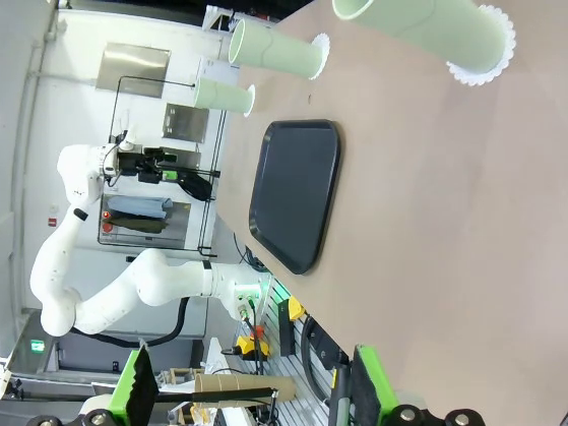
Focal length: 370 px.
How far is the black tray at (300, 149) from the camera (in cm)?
68.6
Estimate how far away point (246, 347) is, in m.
1.067
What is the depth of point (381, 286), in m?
0.433
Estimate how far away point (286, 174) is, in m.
0.723
